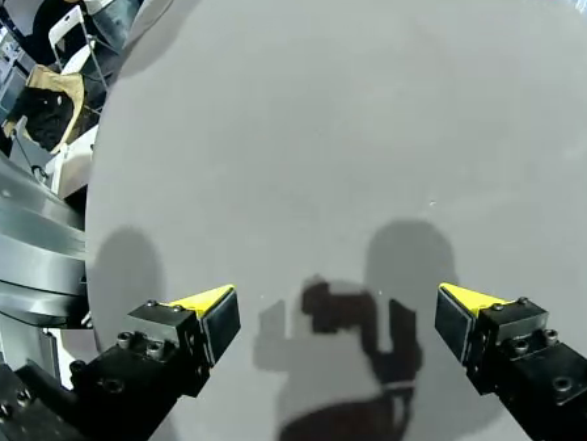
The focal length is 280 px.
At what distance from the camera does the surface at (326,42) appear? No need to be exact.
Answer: 29 centimeters
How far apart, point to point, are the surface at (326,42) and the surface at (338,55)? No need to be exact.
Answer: 3 centimeters
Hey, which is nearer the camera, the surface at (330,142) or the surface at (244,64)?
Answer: The surface at (330,142)
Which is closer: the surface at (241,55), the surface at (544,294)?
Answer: The surface at (544,294)
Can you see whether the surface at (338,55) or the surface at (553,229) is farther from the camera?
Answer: The surface at (338,55)
